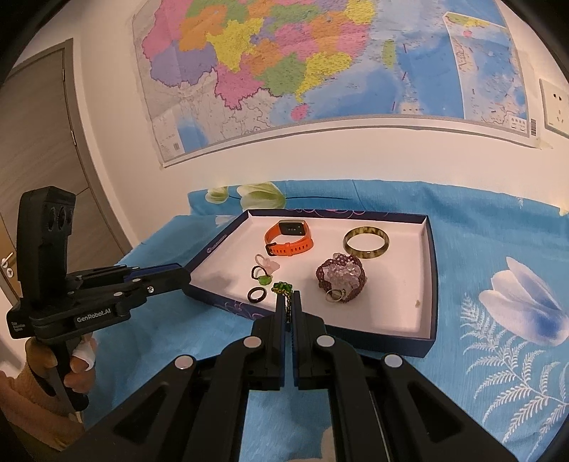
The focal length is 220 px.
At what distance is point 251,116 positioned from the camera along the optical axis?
0.373 m

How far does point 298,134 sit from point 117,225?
4.177 ft

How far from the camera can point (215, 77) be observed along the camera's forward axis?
34.2 centimetres

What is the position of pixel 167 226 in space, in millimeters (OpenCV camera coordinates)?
(-307, -51, 507)

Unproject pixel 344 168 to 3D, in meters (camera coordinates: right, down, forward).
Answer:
(0.102, -0.136, 0.357)

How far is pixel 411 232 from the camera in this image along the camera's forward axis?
26.4cm

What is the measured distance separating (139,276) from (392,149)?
0.371 meters

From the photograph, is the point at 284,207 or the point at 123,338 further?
the point at 284,207

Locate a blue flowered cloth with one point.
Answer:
[498, 227]

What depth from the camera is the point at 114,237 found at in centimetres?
103.9

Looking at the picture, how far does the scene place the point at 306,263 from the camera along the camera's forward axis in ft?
0.900

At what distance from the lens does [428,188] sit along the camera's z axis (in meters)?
0.286

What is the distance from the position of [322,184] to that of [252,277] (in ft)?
0.720

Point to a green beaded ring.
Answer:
(282, 288)

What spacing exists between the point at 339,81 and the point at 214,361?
1.234 ft

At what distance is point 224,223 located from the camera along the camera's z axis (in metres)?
0.433

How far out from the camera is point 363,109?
278 millimetres

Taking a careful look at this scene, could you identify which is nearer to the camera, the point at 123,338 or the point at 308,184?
the point at 123,338

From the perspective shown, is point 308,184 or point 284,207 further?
point 284,207
